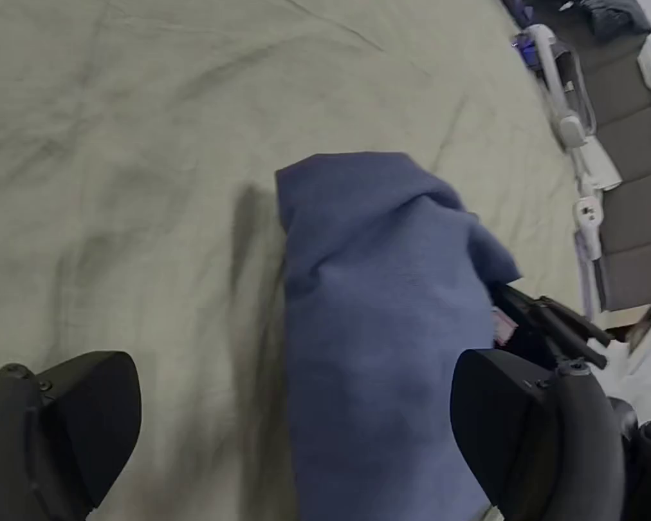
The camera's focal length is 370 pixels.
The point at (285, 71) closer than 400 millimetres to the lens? yes
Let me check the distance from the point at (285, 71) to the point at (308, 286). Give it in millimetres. About 127 millimetres, straight-line.
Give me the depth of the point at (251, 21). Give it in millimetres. The point at (251, 21) sits about 173 millimetres away.
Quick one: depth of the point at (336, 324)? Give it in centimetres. The depth is 12.7 centimetres.
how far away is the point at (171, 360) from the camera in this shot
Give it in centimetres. That's 12.4 centimetres.
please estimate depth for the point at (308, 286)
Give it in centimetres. Estimated at 13.2 centimetres.
